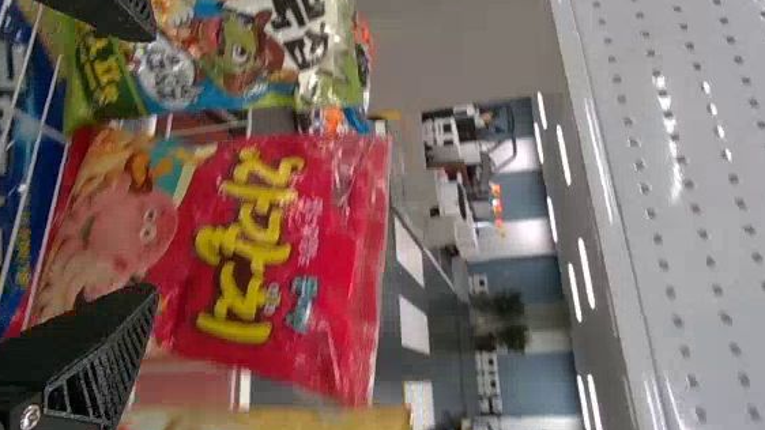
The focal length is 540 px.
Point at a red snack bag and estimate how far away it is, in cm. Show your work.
Pixel: (256, 234)
Edge pixels: (63, 194), (380, 275)
Span in pixels = √((380 − 63)² + (275 − 194)²) = 327 px
Real span ≈ 20.6 cm
Distance = focal length × real span / span in pixels = 540 × 20.6 / 327 = 34.0 cm
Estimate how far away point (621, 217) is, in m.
0.328
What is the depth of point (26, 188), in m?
0.368
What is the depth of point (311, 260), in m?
0.312
